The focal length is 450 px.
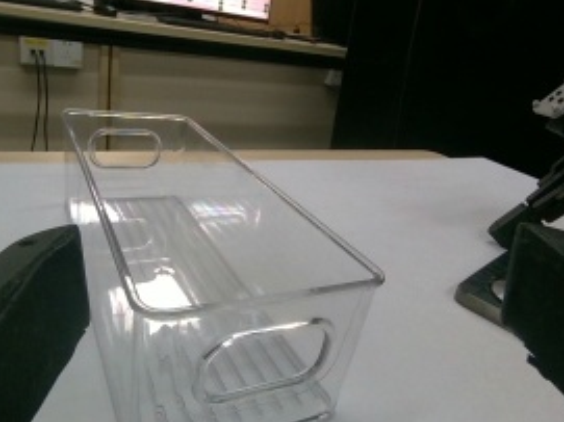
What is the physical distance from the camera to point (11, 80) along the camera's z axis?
126.2cm

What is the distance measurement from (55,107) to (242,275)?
1332 mm

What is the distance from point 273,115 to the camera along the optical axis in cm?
188.6

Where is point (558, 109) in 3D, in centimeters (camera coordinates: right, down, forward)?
(21.6, -8.0, 36.8)

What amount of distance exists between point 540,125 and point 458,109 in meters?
0.292

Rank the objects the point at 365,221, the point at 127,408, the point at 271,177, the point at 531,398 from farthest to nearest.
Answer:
1. the point at 271,177
2. the point at 365,221
3. the point at 531,398
4. the point at 127,408

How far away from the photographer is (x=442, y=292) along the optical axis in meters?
0.325

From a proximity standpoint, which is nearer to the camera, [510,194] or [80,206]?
[80,206]

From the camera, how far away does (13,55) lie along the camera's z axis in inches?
48.89

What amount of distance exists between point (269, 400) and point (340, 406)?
1.74 inches

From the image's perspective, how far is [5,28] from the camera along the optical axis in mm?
919

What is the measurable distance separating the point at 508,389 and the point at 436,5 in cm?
157.7

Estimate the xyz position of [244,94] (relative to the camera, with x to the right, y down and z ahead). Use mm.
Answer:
(-150, -458, 1769)

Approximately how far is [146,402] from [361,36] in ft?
4.980

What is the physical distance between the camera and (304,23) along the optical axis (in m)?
2.368

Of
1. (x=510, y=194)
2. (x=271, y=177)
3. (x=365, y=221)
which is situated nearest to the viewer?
(x=365, y=221)

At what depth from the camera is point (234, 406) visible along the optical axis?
0.559 feet

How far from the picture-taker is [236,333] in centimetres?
14.9

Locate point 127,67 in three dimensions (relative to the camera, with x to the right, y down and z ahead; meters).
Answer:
(-0.517, -0.481, 1.472)

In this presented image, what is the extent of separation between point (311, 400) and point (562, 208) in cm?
31.2

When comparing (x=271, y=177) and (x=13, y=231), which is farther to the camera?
(x=271, y=177)

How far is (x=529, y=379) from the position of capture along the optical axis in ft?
0.831

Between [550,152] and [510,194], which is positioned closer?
[510,194]
